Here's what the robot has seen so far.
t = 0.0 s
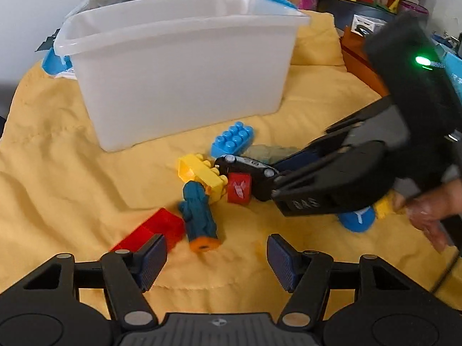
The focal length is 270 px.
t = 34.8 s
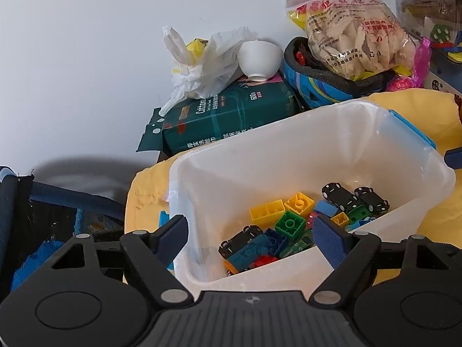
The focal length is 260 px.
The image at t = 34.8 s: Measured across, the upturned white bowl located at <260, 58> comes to 0.09 metres.
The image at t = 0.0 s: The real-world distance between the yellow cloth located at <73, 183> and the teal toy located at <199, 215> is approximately 0.13 metres.
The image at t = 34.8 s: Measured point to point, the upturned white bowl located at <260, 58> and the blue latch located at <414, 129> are 0.34 metres apart.
